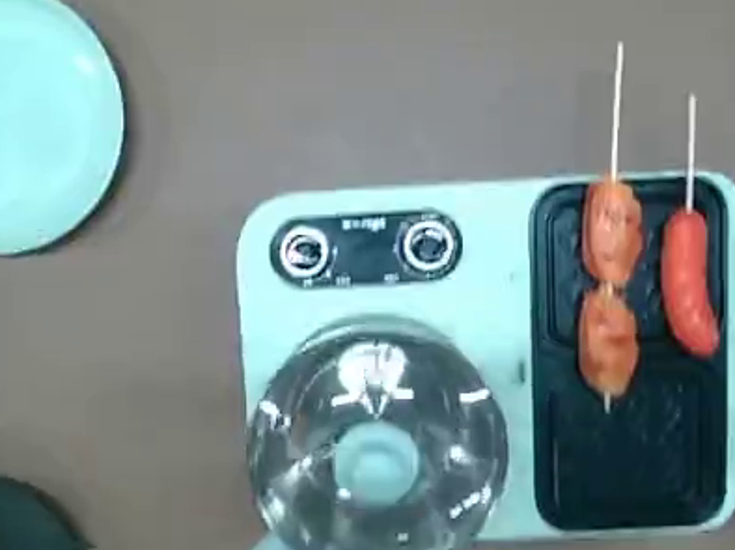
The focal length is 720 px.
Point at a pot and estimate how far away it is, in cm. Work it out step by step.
Position in the image: (375, 452)
Opposite edges: (246, 457), (489, 510)
Apparent size = √((489 − 246)² + (510 − 457)²) = 249 px
Physical size ≈ 15.1 cm
Depth = focal length × physical size / apparent size = 720 × 15.1 / 249 = 43.7 cm
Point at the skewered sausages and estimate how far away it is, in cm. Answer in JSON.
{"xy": [609, 340], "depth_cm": 48.7}
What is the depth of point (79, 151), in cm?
55.2
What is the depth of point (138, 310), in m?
0.573
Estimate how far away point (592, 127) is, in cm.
54.5
